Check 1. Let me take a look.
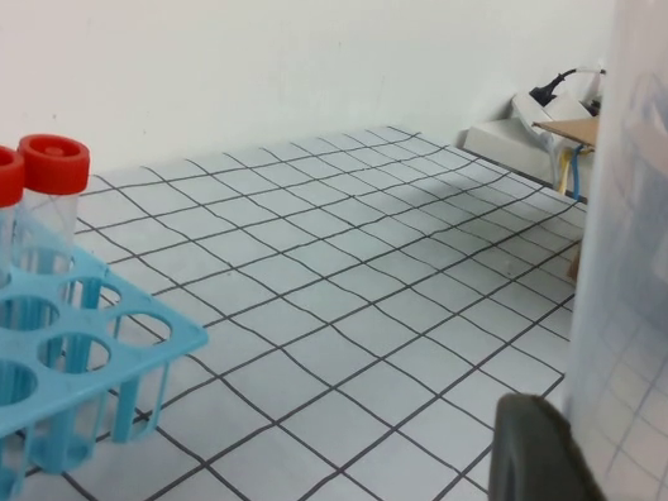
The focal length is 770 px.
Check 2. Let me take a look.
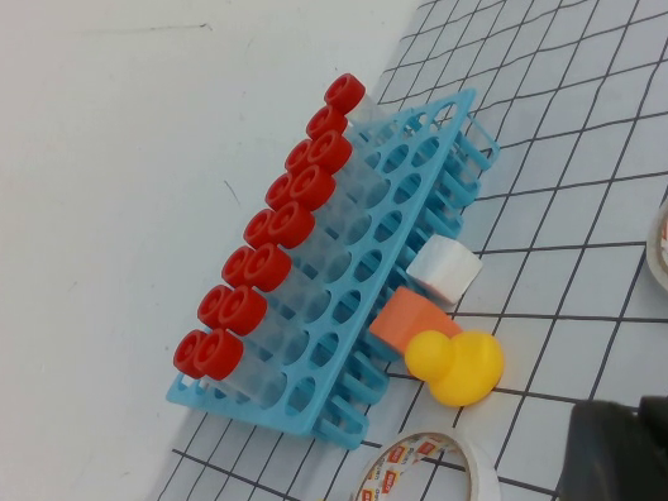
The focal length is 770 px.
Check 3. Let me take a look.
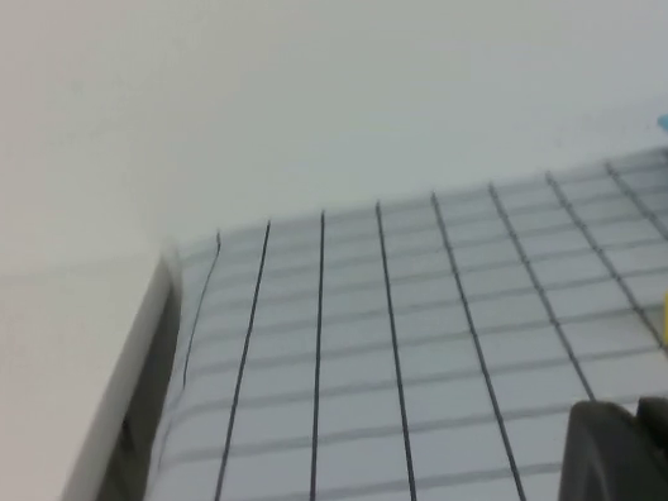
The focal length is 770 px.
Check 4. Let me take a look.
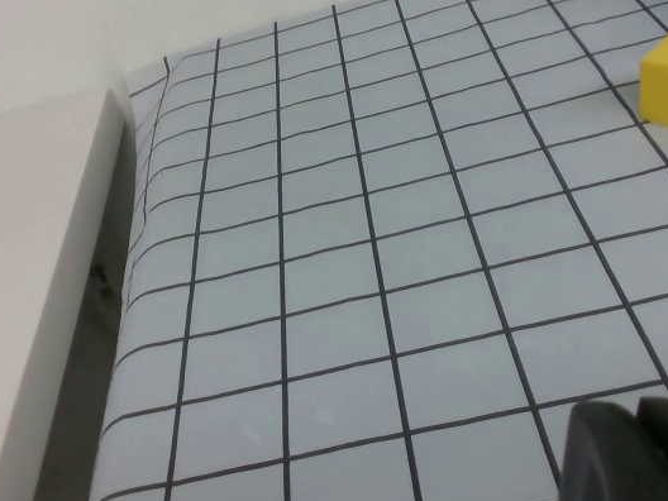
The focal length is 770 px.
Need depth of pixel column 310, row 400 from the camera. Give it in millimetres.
311mm
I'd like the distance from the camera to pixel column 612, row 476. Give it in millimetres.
90mm
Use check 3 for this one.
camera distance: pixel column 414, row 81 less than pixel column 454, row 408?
no
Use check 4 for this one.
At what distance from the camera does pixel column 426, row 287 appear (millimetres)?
344mm
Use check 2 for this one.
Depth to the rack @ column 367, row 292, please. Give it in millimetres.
482mm
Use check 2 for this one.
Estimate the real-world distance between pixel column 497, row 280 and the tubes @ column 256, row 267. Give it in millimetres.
152mm
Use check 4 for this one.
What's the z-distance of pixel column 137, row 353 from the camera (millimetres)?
361mm
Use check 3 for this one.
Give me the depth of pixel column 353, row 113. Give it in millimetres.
625mm
